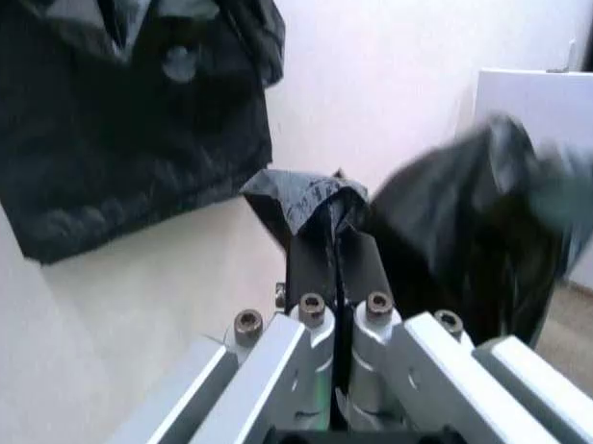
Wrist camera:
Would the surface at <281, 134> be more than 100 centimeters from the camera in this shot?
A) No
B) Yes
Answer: A
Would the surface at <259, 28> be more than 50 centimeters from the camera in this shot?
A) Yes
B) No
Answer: B
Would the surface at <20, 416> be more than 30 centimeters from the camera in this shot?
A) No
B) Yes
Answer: B
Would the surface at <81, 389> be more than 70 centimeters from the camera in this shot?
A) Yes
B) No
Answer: B
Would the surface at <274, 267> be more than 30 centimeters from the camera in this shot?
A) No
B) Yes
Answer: B
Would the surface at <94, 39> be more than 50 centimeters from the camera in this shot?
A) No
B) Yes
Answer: A
